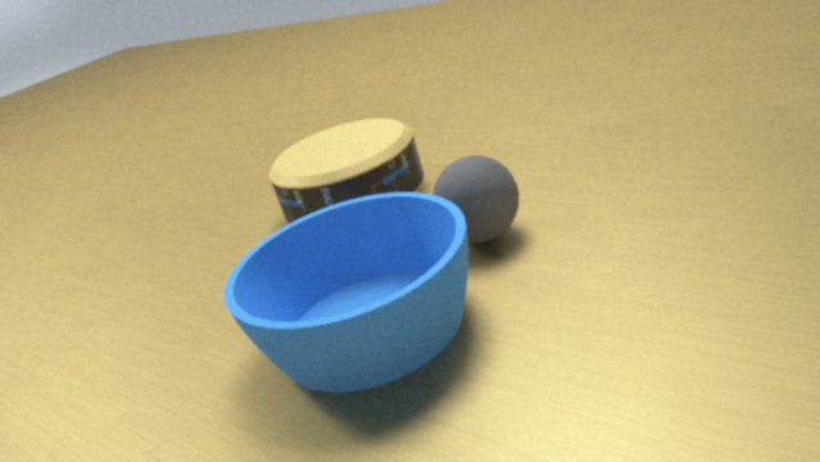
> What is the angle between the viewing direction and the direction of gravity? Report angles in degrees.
64°
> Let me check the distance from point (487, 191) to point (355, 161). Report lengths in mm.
91 mm
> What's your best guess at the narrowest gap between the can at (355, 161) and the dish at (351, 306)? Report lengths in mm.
46 mm
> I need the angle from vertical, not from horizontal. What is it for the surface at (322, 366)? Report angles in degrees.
16°
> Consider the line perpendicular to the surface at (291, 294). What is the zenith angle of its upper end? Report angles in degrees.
72°
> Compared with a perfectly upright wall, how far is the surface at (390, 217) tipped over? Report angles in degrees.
11°
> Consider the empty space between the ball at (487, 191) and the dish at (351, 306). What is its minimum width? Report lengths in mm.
10 mm
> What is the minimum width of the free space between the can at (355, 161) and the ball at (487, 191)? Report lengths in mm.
45 mm
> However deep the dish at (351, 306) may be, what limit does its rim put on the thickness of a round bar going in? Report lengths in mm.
90 mm
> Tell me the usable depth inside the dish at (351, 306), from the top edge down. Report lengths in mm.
35 mm
